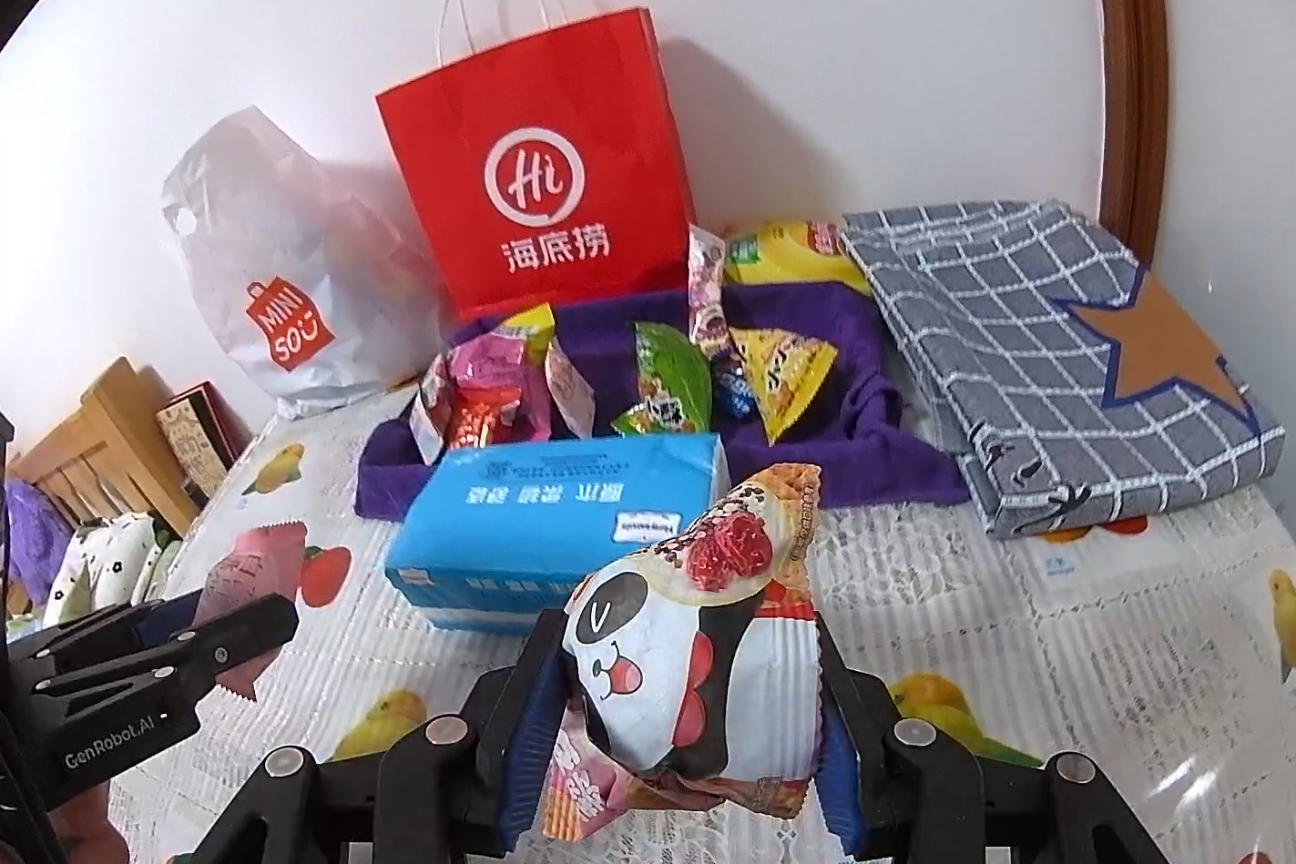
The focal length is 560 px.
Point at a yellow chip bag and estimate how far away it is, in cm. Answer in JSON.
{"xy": [788, 364], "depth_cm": 31.0}
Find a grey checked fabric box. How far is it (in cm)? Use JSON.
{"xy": [975, 287], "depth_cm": 38.2}
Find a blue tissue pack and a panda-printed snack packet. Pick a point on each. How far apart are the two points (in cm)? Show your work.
Blue tissue pack: at (505, 529), depth ≈ 23.7 cm
Panda-printed snack packet: at (692, 640), depth ≈ 8.9 cm
Gap in the image plane ≈ 7.9 cm
Depth gap = 23.7 − 8.9 = 14.8 cm
Total distance = √(gap in the image plane² + depth gap²) = √(7.9² + 14.8²) = 16.8 cm
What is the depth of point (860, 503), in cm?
28.8
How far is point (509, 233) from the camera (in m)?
0.42
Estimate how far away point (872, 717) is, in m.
0.08
